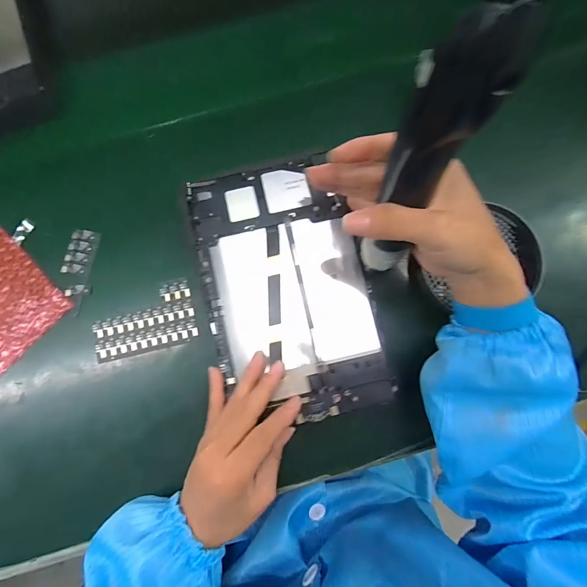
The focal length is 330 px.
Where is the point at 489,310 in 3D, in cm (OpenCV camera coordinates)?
(14.7, 1.3, 25.0)

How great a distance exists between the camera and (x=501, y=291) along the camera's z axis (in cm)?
23.9

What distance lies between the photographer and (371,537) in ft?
1.050

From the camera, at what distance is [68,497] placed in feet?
1.017

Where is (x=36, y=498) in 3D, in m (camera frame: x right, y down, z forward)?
(-0.240, 0.190, 0.310)

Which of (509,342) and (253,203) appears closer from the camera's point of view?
(509,342)

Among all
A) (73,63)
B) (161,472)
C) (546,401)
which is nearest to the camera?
(546,401)

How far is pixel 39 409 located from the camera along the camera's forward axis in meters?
0.317

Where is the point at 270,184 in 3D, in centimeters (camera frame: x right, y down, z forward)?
(-2.2, -10.6, 32.5)

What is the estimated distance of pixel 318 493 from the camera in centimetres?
38.4

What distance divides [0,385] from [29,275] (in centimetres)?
10.9

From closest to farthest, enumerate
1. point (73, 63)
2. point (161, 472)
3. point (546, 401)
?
1. point (546, 401)
2. point (161, 472)
3. point (73, 63)

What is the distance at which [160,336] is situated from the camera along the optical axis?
0.324 metres

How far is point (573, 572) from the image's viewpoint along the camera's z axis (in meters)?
0.213

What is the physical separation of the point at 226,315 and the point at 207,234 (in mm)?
78

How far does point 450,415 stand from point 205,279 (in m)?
0.236

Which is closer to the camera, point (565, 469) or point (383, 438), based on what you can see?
point (565, 469)

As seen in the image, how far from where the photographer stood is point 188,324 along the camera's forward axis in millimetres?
327

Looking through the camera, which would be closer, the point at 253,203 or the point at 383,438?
the point at 253,203

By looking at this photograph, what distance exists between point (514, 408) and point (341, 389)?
0.428ft

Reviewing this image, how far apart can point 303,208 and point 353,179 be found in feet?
0.257

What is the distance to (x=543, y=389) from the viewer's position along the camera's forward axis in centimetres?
23.6

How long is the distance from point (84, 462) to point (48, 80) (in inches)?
15.27
